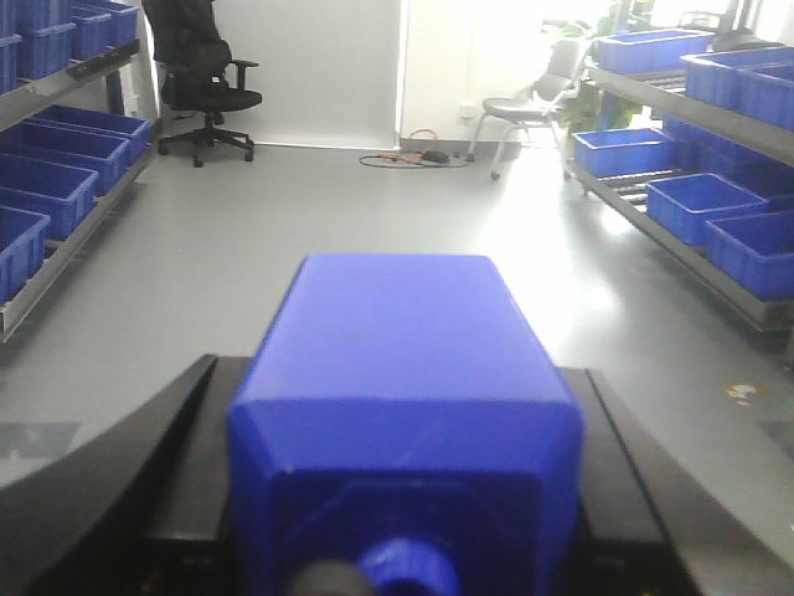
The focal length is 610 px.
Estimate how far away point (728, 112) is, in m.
2.040
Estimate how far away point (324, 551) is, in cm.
7.0
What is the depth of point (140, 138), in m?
3.174
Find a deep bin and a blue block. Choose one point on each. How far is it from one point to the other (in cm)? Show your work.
Deep bin: pixel (22, 229), depth ≈ 197.5 cm
Blue block: pixel (406, 419), depth ≈ 7.3 cm
Gap across the image ≈ 115.9 cm
Depth gap = 197.5 - 7.3 = 190.2 cm
Distance = √(gap across the image² + depth gap²) = √(115.9² + 190.2²) = 222.7 cm
